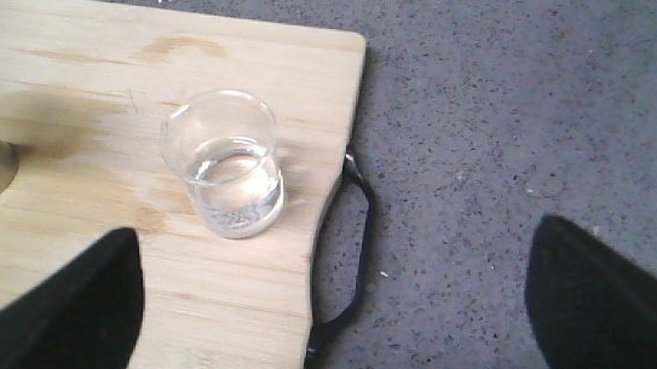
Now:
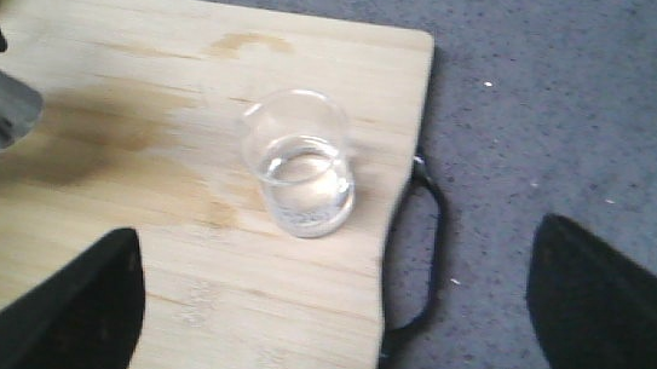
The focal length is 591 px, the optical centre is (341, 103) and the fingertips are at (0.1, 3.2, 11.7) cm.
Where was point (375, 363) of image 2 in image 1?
[303, 358]
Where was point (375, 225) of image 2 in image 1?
[306, 223]
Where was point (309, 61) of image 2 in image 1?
[241, 63]
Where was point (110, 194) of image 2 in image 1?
[34, 203]
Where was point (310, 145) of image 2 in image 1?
[240, 146]
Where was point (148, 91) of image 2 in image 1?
[74, 97]
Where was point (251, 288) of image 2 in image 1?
[178, 292]
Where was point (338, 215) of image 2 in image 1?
[268, 215]
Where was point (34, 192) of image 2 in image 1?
out of view
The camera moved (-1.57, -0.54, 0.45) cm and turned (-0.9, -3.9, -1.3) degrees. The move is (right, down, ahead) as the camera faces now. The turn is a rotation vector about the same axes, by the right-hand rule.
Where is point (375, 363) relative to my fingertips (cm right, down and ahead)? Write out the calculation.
In image 1: (303, 358)
Lens distortion: small
Corrected for the turn = (303, 358) rotated by (0.9, 3.9, 1.3) degrees = (338, 346)
Parallax in x = 338 − 375 = -37 px
Pixels from centre = 338 − 341 = -3 px
Depth = (focal length × move right − pixels from centre × move ahead) / parallax = (591 × (-1.57) − (-3) × 0.45) / (-37) = (-927.87 − (-1.35)) / (-37) = -926.52 / (-37) = 25.0 cm
Right of the camera = (x − centre x) × depth / focal length = (375 − 341) × 25.0 / 591 = 1.4 cm
Down from the camera = (y − centre y) × depth / focal length = (363 − 103) × 25.0 / 591 = 11.0 cm
Offset = (right, down, depth) − fingertips = (1.4, 11.0, 25.0) − (0.1, 3.2, 11.7) = (1.3, 7.8, 13.3) cm
Between the fingers? no
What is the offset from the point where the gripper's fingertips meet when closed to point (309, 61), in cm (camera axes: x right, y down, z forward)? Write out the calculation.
In image 1: (241, 63)
Lens distortion: small
Corrected for the turn = (241, 63) rotated by (0.9, 3.9, 1.3) degrees = (283, 52)
Parallax in x = 283 − 309 = -26 px
Pixels from centre = 283 − 341 = -58 px
Depth = (focal length × move right − pixels from centre × move ahead) / parallax = (591 × (-1.57) − (-58) × 0.45) / (-26) = (-927.87 − (-26.1)) / (-26) = -901.77 / (-26) = 34.7 cm
Right of the camera = (x − centre x) × depth / focal length = (309 − 341) × 34.7 / 591 = -1.9 cm
Down from the camera = (y − centre y) × depth / focal length = (61 − 103) × 34.7 / 591 = -2.5 cm
Offset = (right, down, depth) − fingertips = (-1.9, -2.5, 34.7) − (0.1, 3.2, 11.7) = (-2.0, -5.7, 23.0) cm
Between the fingers? no
